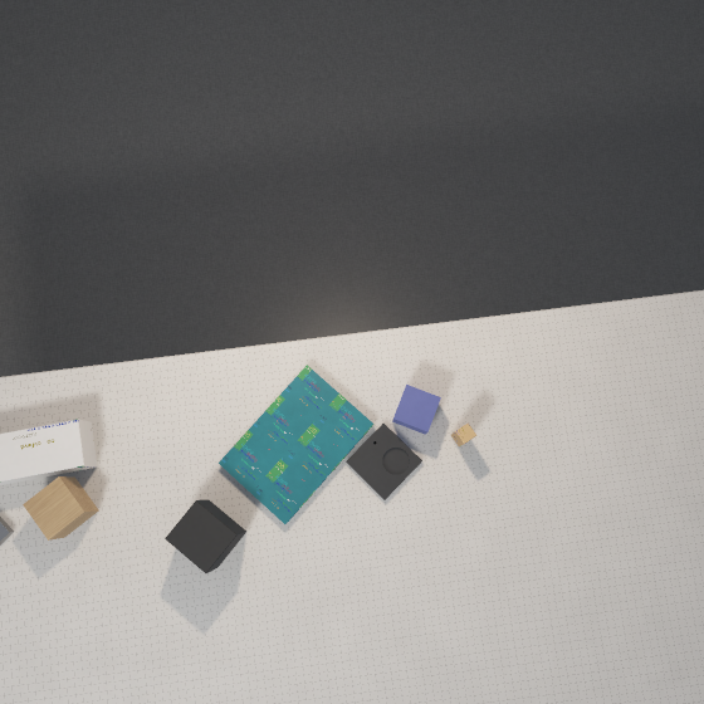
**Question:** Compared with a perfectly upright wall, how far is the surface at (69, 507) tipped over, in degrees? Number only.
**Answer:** 89

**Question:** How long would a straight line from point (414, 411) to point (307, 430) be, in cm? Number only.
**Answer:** 15.4

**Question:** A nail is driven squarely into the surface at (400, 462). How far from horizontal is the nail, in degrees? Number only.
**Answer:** 89

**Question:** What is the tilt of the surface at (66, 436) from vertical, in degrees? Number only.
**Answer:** 90

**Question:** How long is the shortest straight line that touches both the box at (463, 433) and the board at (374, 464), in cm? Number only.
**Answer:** 5.4

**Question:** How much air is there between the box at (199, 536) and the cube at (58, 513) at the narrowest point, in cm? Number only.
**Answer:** 11.9

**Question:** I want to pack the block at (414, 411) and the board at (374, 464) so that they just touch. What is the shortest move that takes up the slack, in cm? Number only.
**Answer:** 1.0

